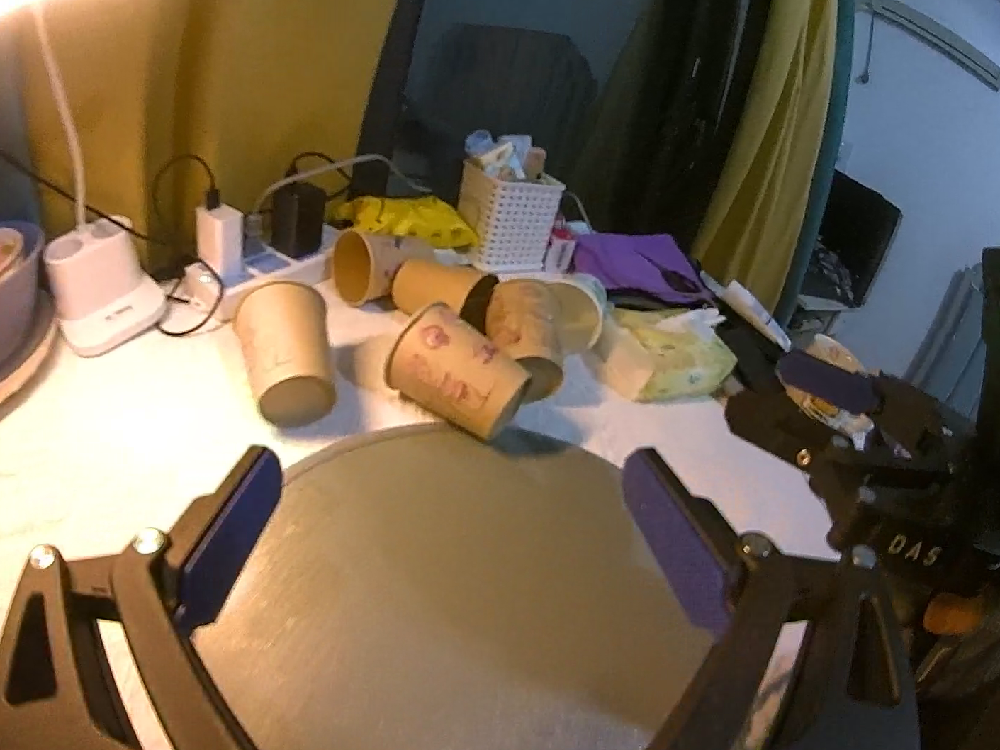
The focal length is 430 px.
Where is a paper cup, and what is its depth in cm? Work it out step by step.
Position in the image: (441, 362)
Opposite edges: (435, 412), (480, 334)
Size in the image = √((480 - 435)² + (412 - 334)²) = 90 px
True size ≈ 6.0 cm
Distance from the camera = focal length · true size / size in the image = 430 · 6.0 / 90 = 28.7 cm
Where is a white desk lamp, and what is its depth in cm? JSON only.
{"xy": [106, 301], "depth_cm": 29.4}
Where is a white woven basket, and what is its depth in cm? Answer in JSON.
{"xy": [512, 218], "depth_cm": 48.7}
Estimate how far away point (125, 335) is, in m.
0.289
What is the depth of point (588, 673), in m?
0.163
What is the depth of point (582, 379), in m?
0.382
